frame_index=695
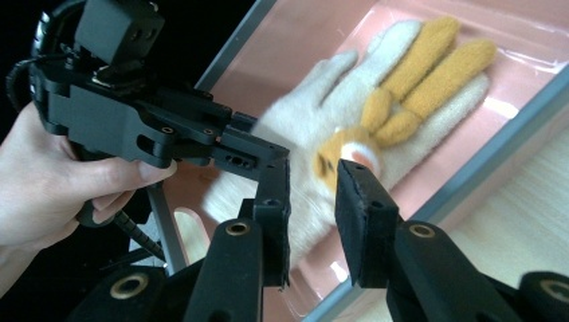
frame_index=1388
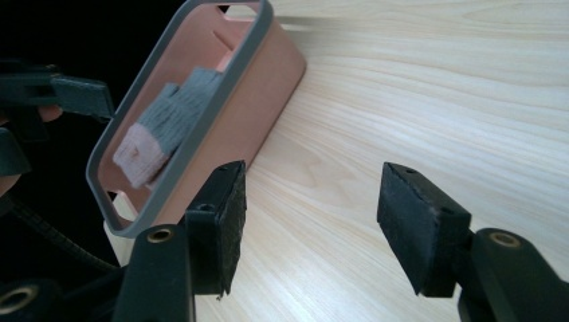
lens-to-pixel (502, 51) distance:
21.3 centimeters
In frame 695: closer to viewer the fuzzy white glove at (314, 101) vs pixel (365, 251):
pixel (365, 251)
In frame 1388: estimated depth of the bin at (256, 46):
26.4 centimeters
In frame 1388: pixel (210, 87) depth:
32.1 centimeters
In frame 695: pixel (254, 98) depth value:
25.7 centimeters
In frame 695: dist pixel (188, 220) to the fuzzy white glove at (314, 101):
14.4 centimeters
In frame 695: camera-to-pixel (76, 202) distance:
16.4 centimeters
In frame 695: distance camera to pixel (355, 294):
10.8 centimeters
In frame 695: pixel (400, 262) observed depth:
6.5 centimeters
